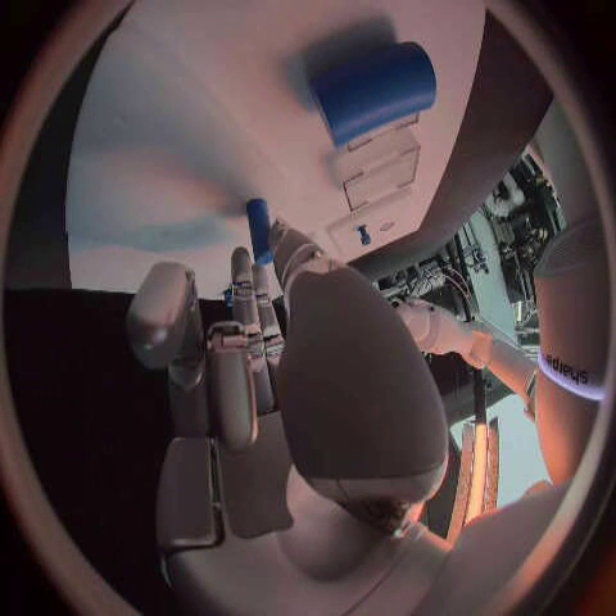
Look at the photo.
Guess how far point x=161, y=194 is from the lens. Roughly is fine. Spell it out. Eight centimetres.
For this photo, is point x=268, y=195 or point x=380, y=235 closer to the camera? Point x=268, y=195.
please estimate depth for point x=281, y=204
Roughly is fine. Spell it out. Fourteen centimetres.
